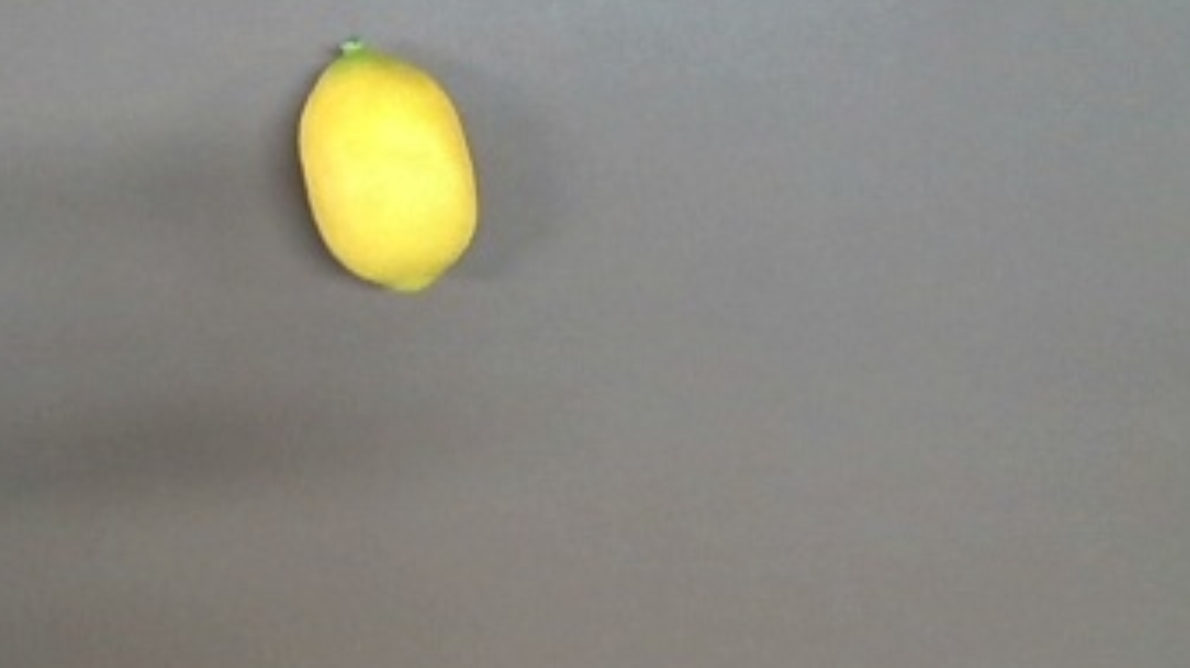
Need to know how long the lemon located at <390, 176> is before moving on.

Probably 8.9 cm.

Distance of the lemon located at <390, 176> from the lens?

I'd say 48.2 cm.

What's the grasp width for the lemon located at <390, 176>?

It measures about 6.0 cm.

